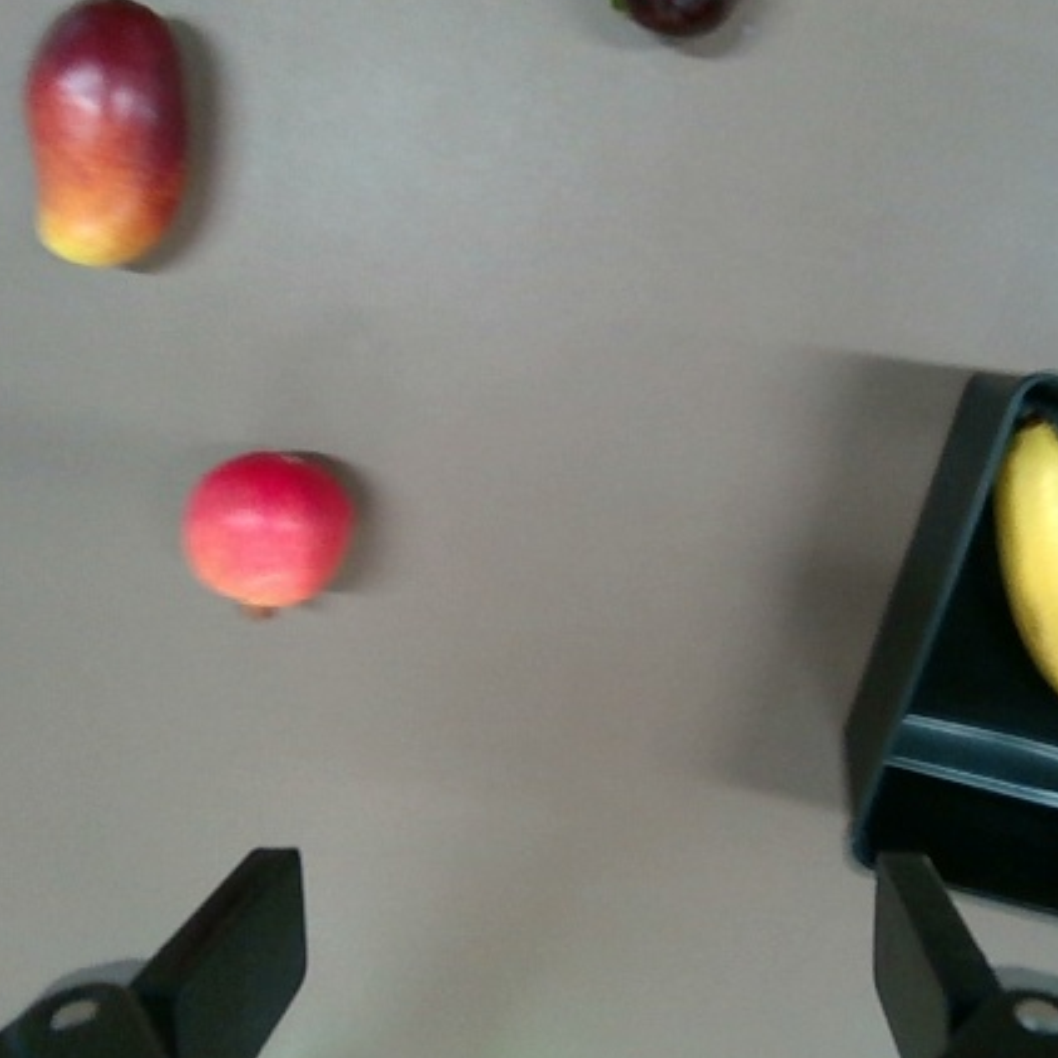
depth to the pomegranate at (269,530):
0.46 m
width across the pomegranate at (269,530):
0.08 m
